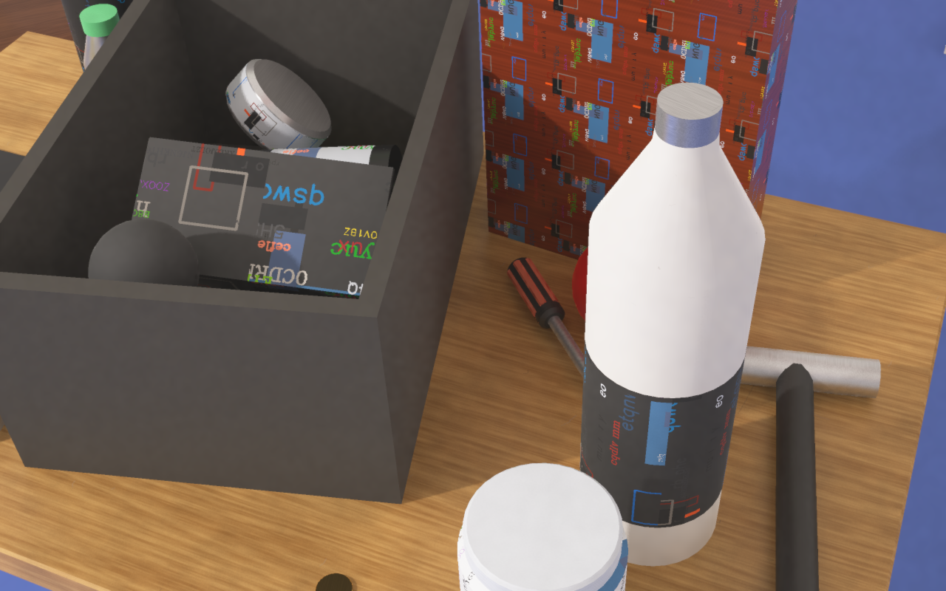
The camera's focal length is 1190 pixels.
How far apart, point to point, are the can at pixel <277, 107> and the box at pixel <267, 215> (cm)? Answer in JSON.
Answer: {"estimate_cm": 16.4}
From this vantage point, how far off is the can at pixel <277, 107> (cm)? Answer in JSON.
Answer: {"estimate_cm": 91.3}
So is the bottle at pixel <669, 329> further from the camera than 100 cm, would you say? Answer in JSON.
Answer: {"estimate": false}
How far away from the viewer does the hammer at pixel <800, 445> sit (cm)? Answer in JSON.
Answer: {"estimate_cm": 76.0}
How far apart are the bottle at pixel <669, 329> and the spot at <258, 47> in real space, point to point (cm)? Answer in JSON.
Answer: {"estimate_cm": 53.1}
